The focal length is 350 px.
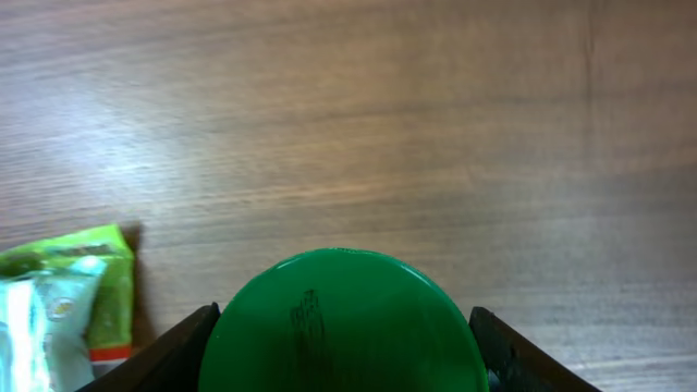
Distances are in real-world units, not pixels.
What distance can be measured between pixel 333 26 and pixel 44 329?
0.234m

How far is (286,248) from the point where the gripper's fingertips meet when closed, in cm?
13.4

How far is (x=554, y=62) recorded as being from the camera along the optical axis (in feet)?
0.698

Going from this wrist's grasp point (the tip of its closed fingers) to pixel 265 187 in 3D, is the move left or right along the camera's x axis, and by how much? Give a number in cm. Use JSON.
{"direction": "left", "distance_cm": 5.0}

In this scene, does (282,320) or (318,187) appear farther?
(318,187)

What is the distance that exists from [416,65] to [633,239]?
17.2 cm

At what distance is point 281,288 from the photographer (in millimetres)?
86

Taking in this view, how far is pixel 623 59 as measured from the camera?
0.694 feet

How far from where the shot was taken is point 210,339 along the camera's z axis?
0.082 meters

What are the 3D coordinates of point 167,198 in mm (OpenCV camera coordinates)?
(-113, 2, 224)

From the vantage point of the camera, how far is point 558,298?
0.221 meters

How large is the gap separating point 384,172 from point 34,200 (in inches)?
8.93

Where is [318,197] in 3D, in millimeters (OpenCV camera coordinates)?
(-17, 2, 221)

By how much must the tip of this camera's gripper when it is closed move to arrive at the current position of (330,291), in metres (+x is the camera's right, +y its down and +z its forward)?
(-0.003, -0.012, -0.010)

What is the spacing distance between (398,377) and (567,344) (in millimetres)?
203

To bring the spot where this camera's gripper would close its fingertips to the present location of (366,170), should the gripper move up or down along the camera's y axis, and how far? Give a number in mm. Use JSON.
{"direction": "up", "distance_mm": 50}

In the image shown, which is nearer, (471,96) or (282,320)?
(282,320)

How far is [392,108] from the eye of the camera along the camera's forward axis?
0.712 feet

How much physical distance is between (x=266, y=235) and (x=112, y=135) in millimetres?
117

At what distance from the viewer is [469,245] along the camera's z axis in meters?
0.220

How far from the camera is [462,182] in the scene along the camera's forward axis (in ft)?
0.715

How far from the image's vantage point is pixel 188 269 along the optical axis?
22.6cm

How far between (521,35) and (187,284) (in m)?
0.260

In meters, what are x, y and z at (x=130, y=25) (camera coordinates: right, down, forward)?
(-0.135, -0.106, 0.219)

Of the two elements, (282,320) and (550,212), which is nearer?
(282,320)
